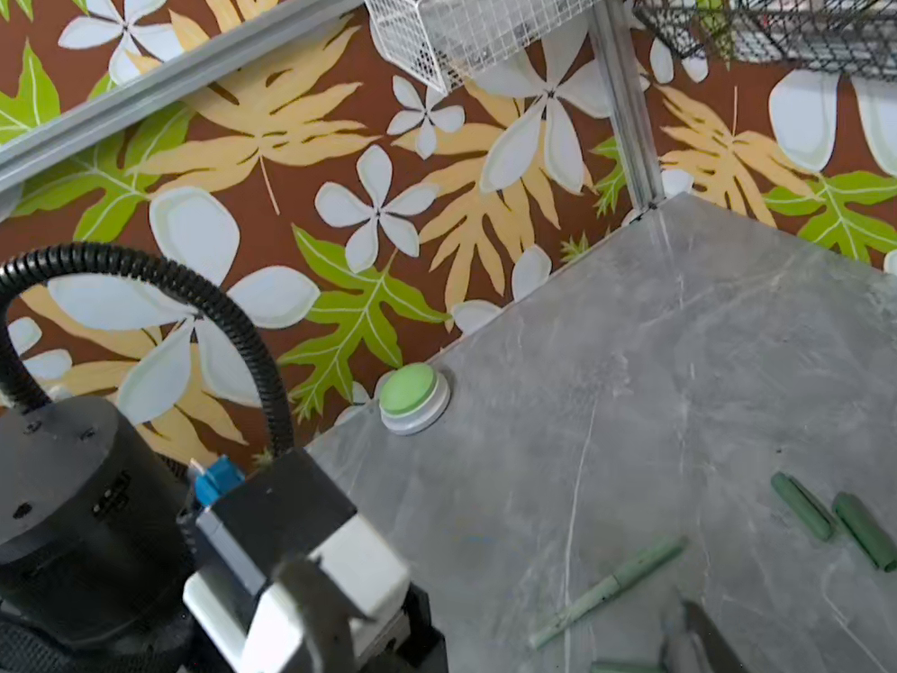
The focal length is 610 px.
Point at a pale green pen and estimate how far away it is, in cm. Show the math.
Position in the image: (663, 552)
Endpoints: (530, 640), (683, 537)
Apparent span = √((683 - 530)² + (640 - 537)²) = 184 px
Real span ≈ 14.2 cm
Distance = focal length · real span / apparent span = 610 · 14.2 / 184 = 47.1 cm
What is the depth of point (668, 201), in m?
0.86
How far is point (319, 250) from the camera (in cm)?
73.3
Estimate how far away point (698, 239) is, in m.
0.78
